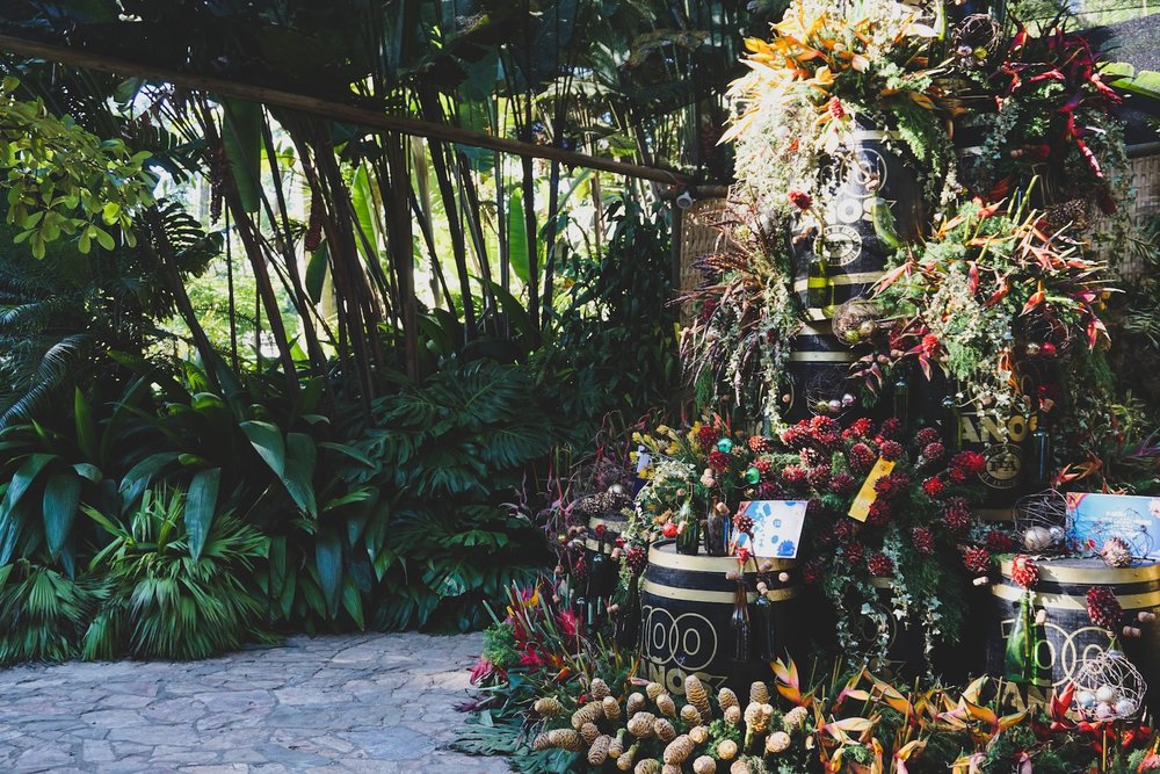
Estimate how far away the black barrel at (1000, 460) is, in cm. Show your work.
Endpoints: (994, 414), (994, 510)
Actual size ≈ 34.4 cm
Apparent size = 510 − 414 = 96 px
Focal length ≈ 950 px
Distance from the camera = focal length × actual size / apparent size = 950 × 34.4 / 96 = 340.4 cm
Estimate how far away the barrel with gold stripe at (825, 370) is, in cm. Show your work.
Endpoints: (808, 321), (808, 417)
Actual size ≈ 36.2 cm
Apparent size = 417 − 321 = 96 px
Distance from the camera = focal length × actual size / apparent size = 950 × 36.2 / 96 = 358.2 cm
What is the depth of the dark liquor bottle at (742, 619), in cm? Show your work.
Endpoints: (739, 574), (742, 663)
Actual size ≈ 29.6 cm
Apparent size = √((742 − 739)² + (663 − 574)²) = 89 px
Distance from the camera = focal length × actual size / apparent size = 950 × 29.6 / 89 = 316.0 cm
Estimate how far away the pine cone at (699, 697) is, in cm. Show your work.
Endpoints: (698, 676), (702, 718)
Actual size ≈ 13.8 cm
Apparent size = √((702 − 698)² + (718 − 676)²) = 42 px
Distance from the camera = focal length × actual size / apparent size = 950 × 13.8 / 42 = 312.1 cm
